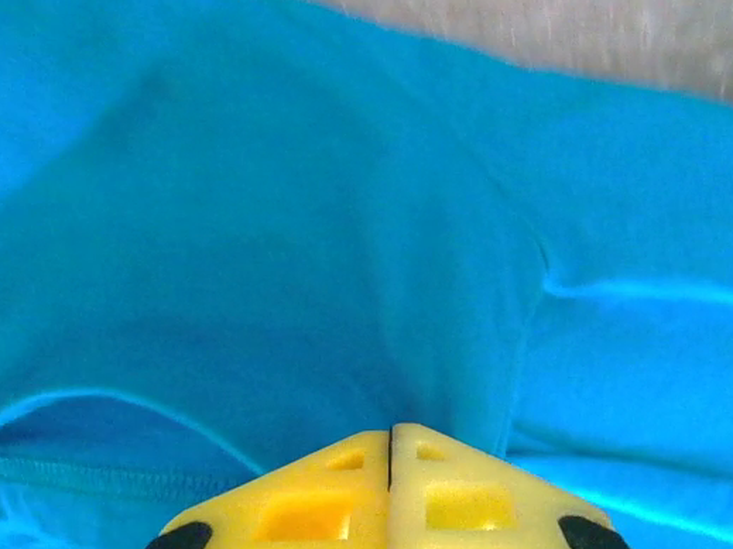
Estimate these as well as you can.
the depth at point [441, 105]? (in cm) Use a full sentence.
The range from the camera to point [441, 105] is 15.7 cm.

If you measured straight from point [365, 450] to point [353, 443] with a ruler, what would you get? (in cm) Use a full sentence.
Point [365, 450] and point [353, 443] sit about 0.3 cm from each other.

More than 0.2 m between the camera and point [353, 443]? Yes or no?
No.

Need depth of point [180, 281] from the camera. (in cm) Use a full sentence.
The camera sees point [180, 281] at a depth of 15.7 cm.

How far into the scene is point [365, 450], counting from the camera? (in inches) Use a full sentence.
The estimated depth of point [365, 450] from the camera is 3.3 in.

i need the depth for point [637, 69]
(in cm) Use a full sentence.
Along the camera's viewing axis, point [637, 69] is 16.2 cm out.

